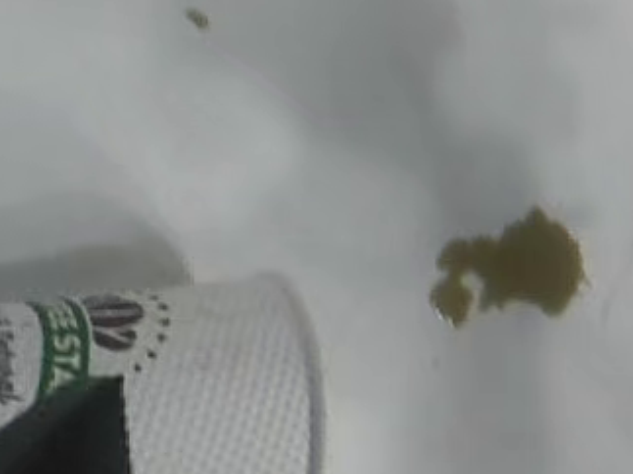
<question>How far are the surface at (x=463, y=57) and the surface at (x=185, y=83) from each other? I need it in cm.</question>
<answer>11.2 cm</answer>
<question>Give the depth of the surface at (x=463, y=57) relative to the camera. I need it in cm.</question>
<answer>37.7 cm</answer>
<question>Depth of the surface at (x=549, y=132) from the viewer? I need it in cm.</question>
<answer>40.0 cm</answer>
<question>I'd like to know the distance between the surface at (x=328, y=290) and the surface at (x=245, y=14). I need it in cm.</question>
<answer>9.8 cm</answer>
